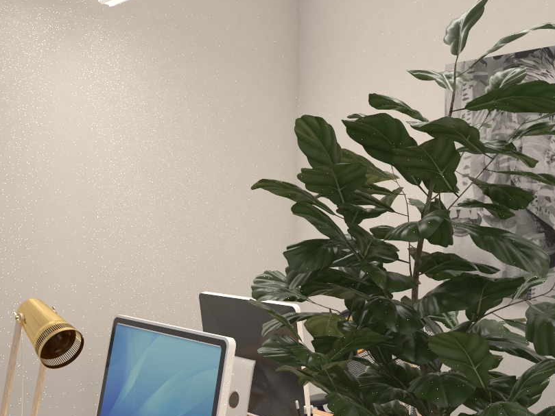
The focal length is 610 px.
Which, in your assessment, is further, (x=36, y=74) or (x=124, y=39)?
(x=124, y=39)

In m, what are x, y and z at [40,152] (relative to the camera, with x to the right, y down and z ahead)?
(-1.04, -0.24, 2.71)

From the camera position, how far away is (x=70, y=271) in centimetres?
281

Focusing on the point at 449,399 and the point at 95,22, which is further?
the point at 95,22

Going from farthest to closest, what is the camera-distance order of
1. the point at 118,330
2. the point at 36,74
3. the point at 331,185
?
the point at 36,74
the point at 118,330
the point at 331,185

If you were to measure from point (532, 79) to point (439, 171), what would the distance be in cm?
239

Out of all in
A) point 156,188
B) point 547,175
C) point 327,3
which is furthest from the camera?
point 327,3

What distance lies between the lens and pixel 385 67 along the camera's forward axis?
11.4ft

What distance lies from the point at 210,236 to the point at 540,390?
266cm

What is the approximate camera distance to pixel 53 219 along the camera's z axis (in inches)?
108

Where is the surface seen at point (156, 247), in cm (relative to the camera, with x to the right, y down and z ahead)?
(-62, 20, 315)

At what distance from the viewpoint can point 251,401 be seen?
212 centimetres

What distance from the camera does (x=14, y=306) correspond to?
8.63 feet

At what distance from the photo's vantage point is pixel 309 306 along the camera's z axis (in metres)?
3.81

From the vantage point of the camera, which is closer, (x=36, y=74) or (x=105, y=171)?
(x=36, y=74)

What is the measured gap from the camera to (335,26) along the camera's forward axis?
3725 mm

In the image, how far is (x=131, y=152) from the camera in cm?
304

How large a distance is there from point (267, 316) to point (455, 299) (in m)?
1.37

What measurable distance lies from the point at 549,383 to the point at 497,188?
238cm

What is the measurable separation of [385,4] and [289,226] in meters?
1.46

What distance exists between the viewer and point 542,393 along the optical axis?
110 inches

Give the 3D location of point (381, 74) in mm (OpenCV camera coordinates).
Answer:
(597, -771, 3479)

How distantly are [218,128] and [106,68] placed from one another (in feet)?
2.40
